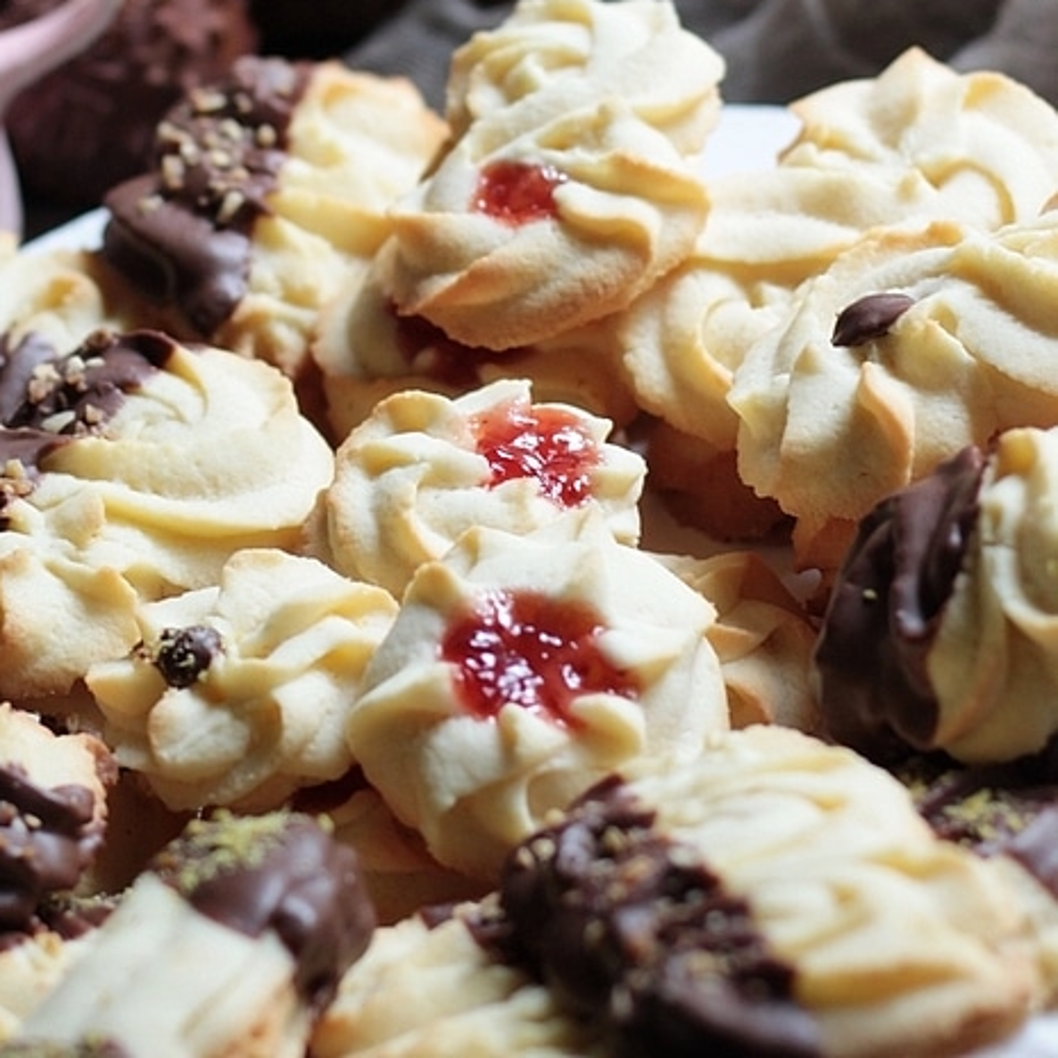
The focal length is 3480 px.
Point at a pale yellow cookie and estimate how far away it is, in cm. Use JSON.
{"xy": [531, 683], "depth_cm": 38.7}
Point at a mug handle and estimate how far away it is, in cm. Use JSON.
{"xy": [58, 23], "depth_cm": 51.9}
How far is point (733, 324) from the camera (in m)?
0.430
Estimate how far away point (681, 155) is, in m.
0.440
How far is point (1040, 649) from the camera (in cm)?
37.3
